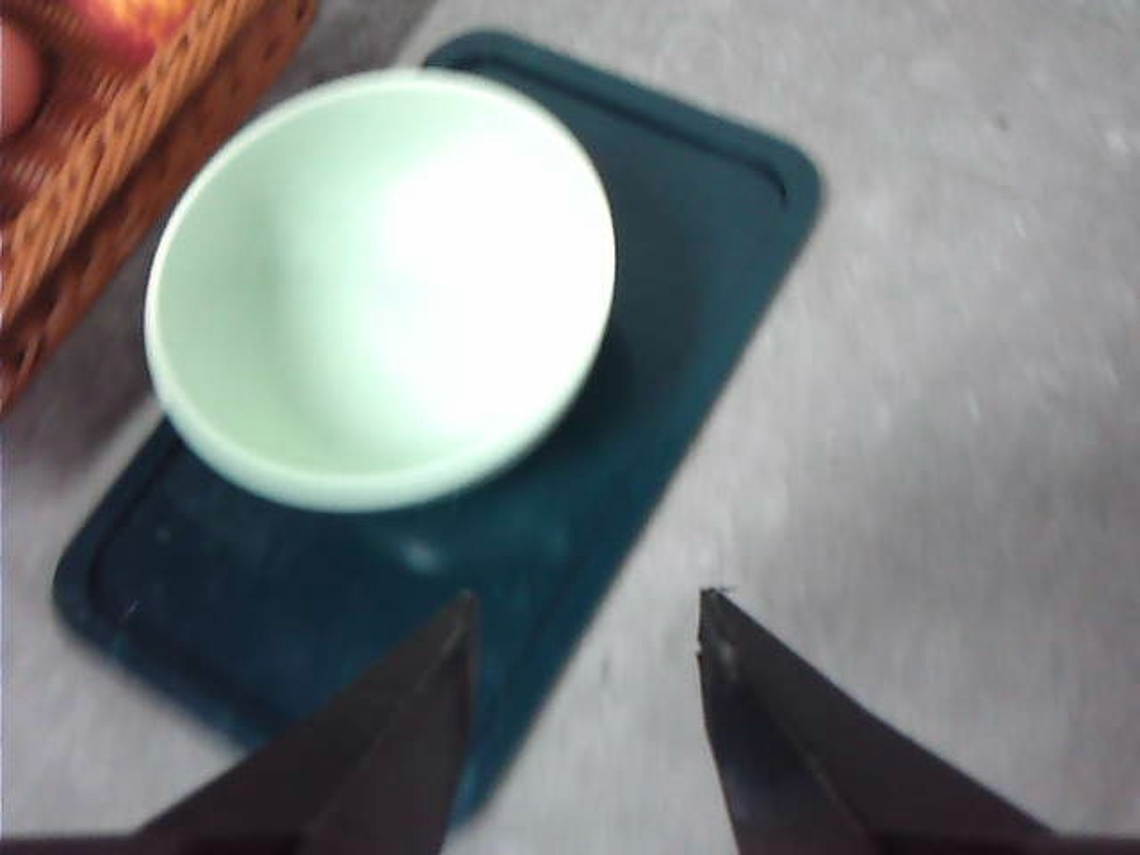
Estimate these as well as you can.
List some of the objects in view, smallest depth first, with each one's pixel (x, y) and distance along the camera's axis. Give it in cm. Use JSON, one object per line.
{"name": "brown wicker basket", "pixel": [111, 146], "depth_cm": 24.6}
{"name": "dark green tray", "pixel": [250, 611], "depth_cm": 25.8}
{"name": "light green bowl", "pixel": [385, 289], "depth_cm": 27.8}

